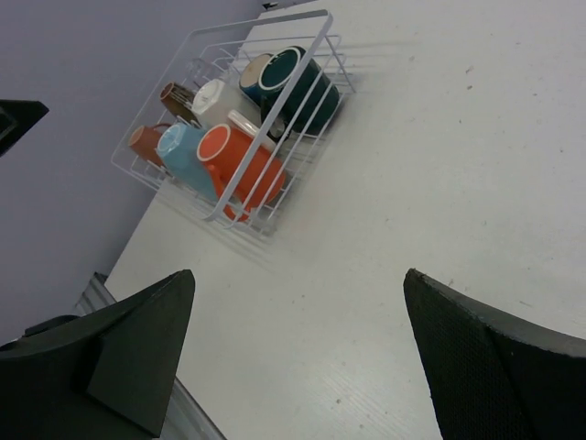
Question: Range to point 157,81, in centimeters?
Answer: about 75.1cm

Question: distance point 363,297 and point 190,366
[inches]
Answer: about 10.7in

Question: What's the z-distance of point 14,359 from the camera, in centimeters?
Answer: about 5.7cm

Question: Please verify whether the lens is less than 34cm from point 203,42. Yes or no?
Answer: no

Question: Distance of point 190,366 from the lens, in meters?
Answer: about 0.493m

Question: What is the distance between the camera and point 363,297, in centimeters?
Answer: about 38.2cm

